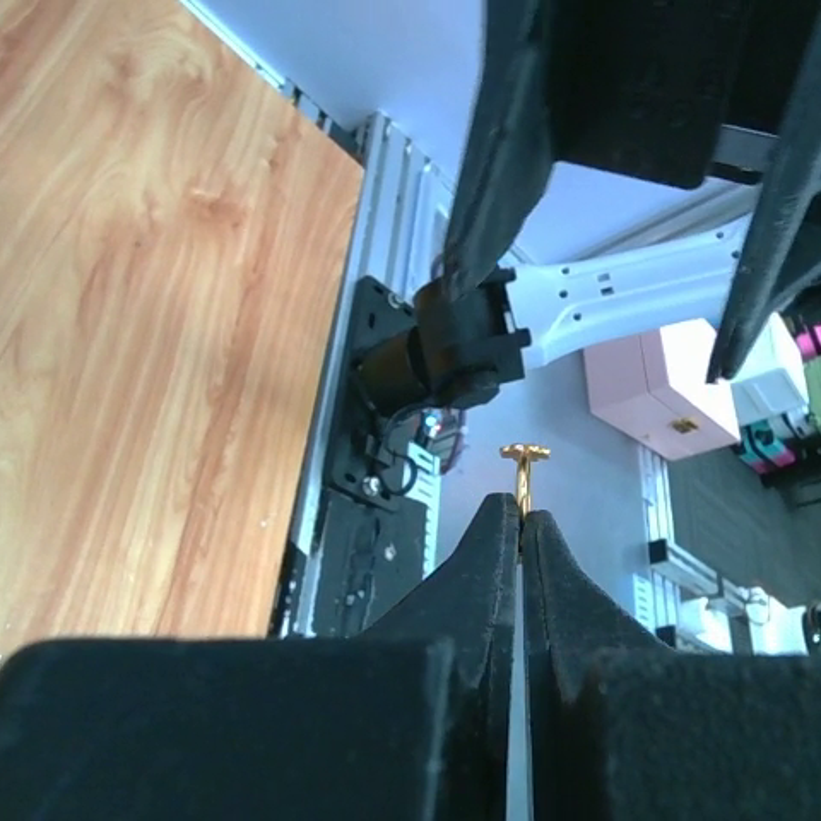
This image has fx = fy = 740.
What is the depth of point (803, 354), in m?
4.12
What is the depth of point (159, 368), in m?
0.45
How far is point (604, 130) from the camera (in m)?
0.19
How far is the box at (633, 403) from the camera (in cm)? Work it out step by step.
Physical size ≈ 15.0 cm
Endpoints: (593, 414), (708, 384)
Size in pixels = √((708 − 593)² + (414 − 384)²) = 119 px
Distance = focal length × physical size / size in pixels = 740 × 15.0 / 119 = 93.3 cm
